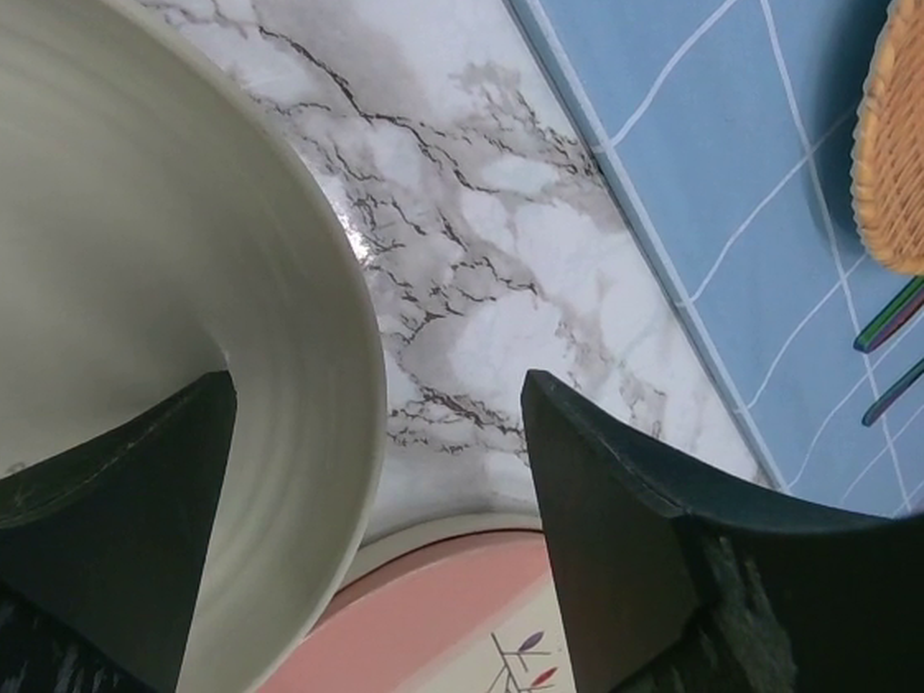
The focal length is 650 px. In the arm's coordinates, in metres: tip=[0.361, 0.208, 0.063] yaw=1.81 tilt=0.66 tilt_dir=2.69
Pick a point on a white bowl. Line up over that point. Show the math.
White bowl: pixel (98, 231)
Where the gripper would land: (368, 380)
Error right in the picture ≈ -0.051 m
Error up in the picture ≈ 0.036 m
Picture right, in the arm's axes = (cos(yaw), sin(yaw)) = (cos(1.81), sin(1.81)) = (-0.237, 0.972)
Picture up, in the arm's axes = (-sin(yaw), cos(yaw)) = (-0.972, -0.237)
Move = error right × picture right + error up × picture up = -0.051 × (-0.237, 0.972) + 0.036 × (-0.972, -0.237) = (-0.023, -0.058) m
New position = tip + move = (0.361, 0.208) + (-0.023, -0.058) = (0.338, 0.150) m
Distance to move = √((-0.023)² + (-0.058)²) = 0.062 m
Lined up before the move (within 0.02 m)? 0.062 ≥ 0.02, so no
